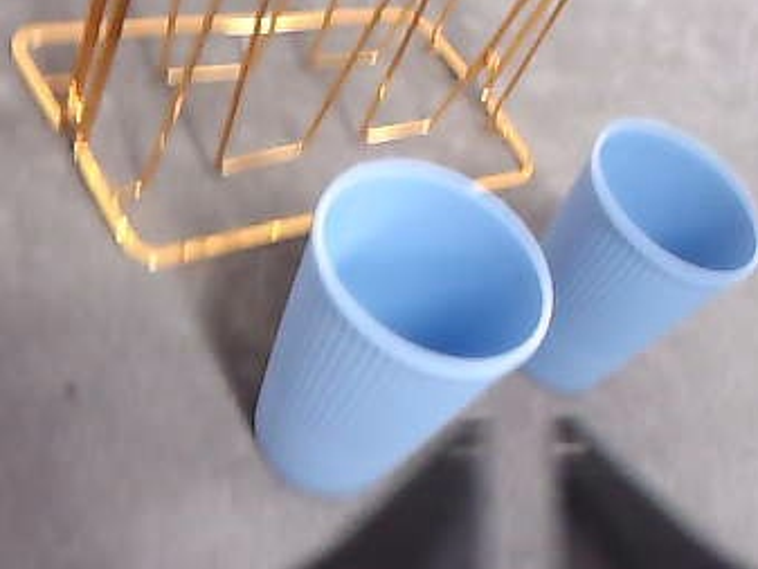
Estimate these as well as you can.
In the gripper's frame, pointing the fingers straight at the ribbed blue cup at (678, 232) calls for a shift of 7.2 cm to the right and 8.5 cm down.
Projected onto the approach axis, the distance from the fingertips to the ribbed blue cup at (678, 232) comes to 32.1 cm.
